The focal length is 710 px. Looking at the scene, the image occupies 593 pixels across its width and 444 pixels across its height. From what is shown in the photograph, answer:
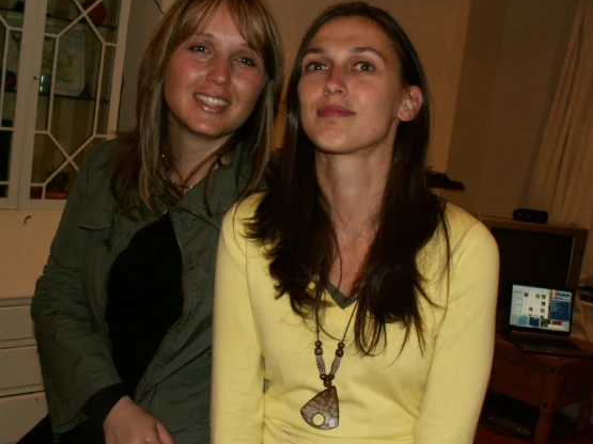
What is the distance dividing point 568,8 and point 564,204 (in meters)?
1.17

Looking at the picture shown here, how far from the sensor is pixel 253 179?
1.46 meters

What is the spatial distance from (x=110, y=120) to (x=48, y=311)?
178 cm

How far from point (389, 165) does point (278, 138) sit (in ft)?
6.42

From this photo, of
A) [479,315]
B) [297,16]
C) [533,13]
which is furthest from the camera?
[533,13]

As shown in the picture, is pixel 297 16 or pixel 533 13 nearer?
pixel 297 16

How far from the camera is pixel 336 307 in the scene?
50.4 inches

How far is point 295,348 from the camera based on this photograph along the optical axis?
1278 millimetres

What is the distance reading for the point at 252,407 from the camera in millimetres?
1296

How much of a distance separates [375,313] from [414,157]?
0.36m

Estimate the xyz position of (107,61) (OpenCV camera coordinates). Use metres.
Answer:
(-0.79, -0.67, 3.05)

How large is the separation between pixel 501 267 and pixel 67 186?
2216mm

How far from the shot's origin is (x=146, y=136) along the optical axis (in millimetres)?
1509

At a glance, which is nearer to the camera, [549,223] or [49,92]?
[49,92]

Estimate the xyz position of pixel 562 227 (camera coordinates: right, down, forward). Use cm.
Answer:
(145, 3, 381)

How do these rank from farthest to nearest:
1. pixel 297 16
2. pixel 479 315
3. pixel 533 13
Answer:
pixel 533 13
pixel 297 16
pixel 479 315

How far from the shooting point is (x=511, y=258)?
12.3 feet

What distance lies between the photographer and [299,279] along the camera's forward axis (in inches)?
50.7

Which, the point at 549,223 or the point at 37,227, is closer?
the point at 37,227

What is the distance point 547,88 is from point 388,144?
3202mm

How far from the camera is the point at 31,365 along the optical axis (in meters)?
2.40

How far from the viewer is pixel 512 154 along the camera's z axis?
441 centimetres

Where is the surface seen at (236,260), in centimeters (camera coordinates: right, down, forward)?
(-11, 7, 132)
